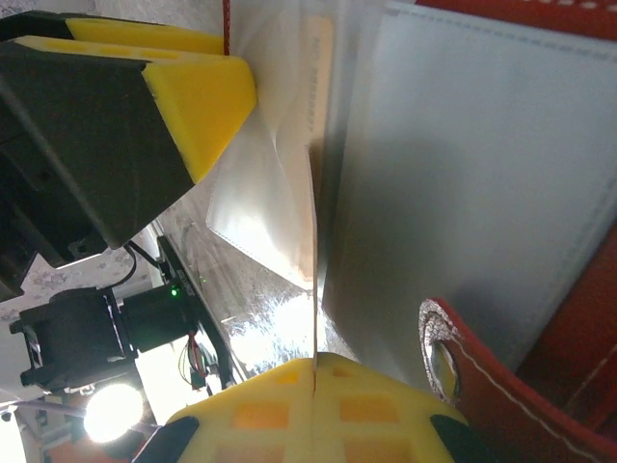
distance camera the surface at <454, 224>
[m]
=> 0.076 metres.
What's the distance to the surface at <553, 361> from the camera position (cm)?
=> 6.6 centimetres.
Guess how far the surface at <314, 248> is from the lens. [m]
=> 0.113 metres.
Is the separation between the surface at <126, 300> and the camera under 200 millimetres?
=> No.
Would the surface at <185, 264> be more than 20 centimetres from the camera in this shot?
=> Yes.
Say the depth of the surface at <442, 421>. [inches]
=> 2.4 inches.
